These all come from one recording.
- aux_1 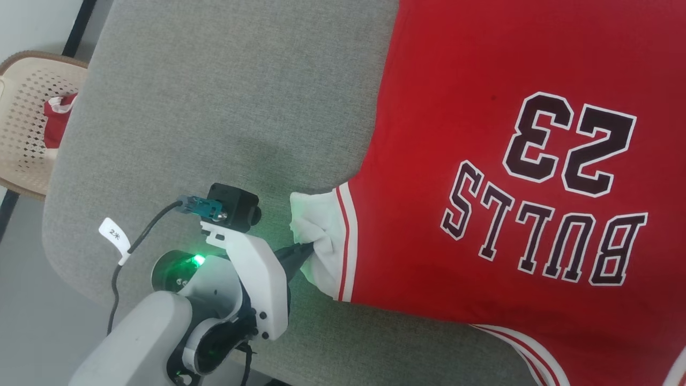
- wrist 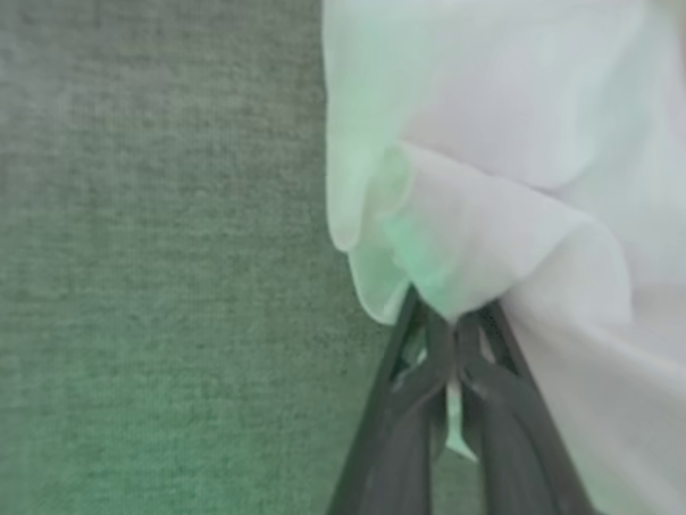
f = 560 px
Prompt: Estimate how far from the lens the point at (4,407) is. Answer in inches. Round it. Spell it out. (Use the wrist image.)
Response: four inches

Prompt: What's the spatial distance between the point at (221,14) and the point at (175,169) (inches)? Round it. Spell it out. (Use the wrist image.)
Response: one inch

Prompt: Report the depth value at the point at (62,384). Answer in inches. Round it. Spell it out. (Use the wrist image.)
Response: four inches

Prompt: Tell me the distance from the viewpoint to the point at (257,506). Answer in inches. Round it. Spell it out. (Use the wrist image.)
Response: four inches

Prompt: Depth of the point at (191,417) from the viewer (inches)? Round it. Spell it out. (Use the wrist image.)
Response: four inches

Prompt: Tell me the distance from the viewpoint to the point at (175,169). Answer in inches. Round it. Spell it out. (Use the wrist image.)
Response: three inches

